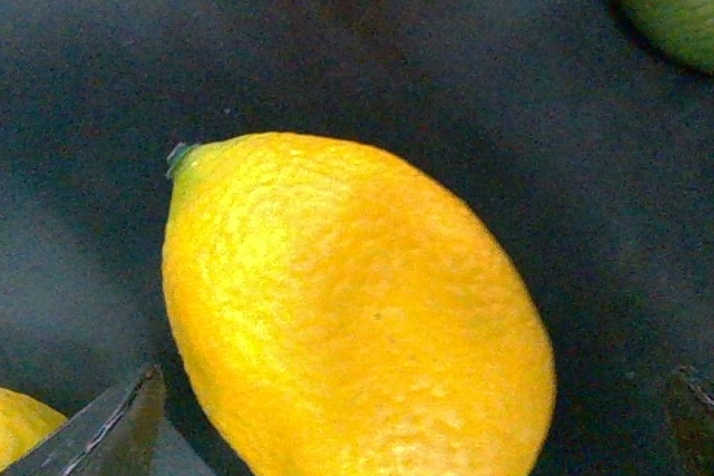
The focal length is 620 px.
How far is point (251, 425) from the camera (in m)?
0.098
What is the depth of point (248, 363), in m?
0.095
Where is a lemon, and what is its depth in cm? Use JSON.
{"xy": [360, 333], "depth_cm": 9.3}
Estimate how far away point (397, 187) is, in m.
0.105
